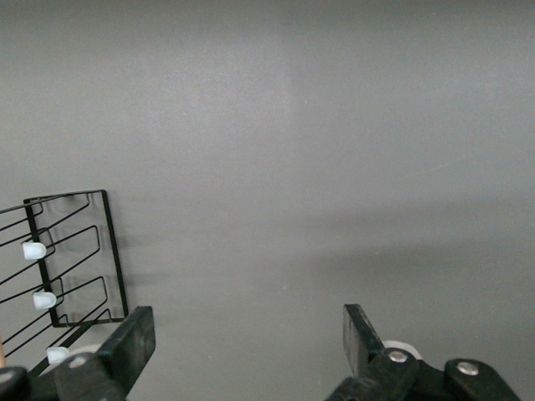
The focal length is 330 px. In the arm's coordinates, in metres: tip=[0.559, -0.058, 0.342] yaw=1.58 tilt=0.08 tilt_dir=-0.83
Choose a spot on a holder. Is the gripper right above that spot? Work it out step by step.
Holder: at (34, 251)
Where the gripper would land: (277, 211)
Gap right in the picture: about -0.279 m
Gap up in the picture: about -0.017 m
Picture right, in the arm's axes = (cos(yaw), sin(yaw)) = (cos(1.58), sin(1.58)) = (-0.009, 1.000)
Picture up, in the arm's axes = (-sin(yaw), cos(yaw)) = (-1.000, -0.009)
Move = gap right * picture right + gap up * picture up = -0.279 * (-0.009, 1.000) + (-0.017) * (-1.000, -0.009) = (0.020, -0.279) m
New position = tip + move = (0.559, -0.058) + (0.020, -0.279) = (0.579, -0.337) m
Distance to move = sqrt(0.020^2 + (-0.279)^2) = 0.280 m
Lined up (within 0.02 m)? 0.280 >= 0.02, so no
